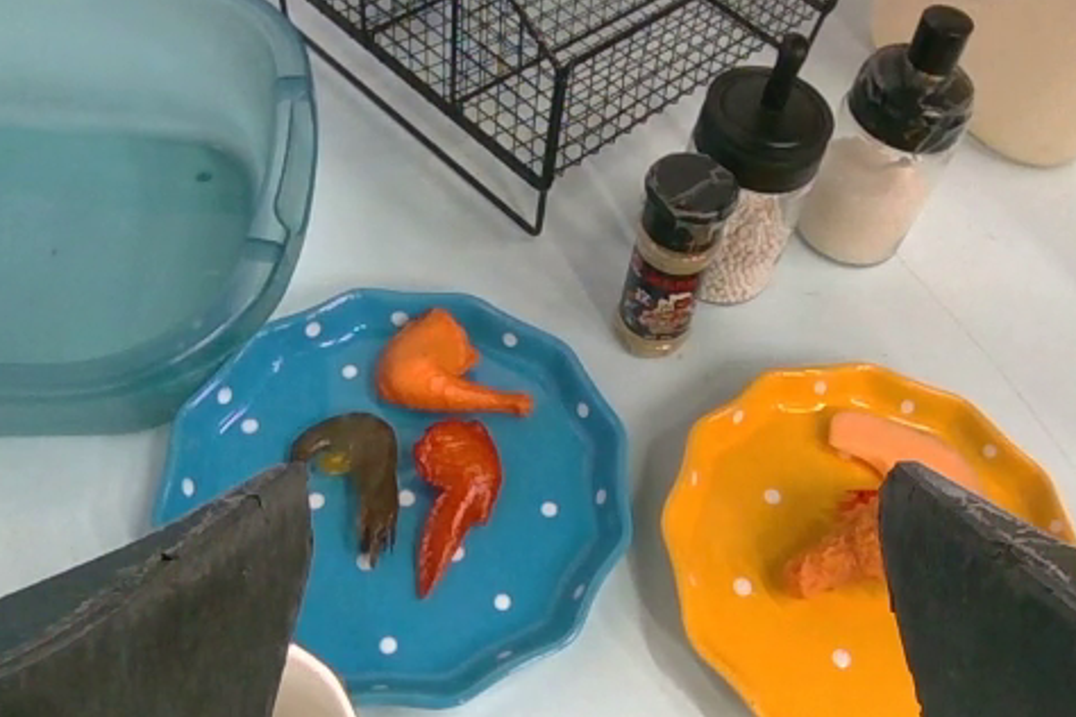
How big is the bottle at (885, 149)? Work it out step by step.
Actual size ~ 14.3 cm
Edge pixels: (829, 254), (961, 11)
Size in the image = sqrt((961 - 829)**2 + (254 - 11)**2) = 277 px
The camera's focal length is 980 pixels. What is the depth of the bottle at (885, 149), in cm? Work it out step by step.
Depth = focal length * actual size / size in the image = 980 * 14.3 / 277 = 50.6 cm
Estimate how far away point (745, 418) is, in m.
0.464
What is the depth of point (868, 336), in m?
0.525
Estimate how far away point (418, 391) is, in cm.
43.8
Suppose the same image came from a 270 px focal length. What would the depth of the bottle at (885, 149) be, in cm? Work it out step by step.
Depth = focal length * actual size / size in the image = 270 * 14.3 / 277 = 13.9 cm
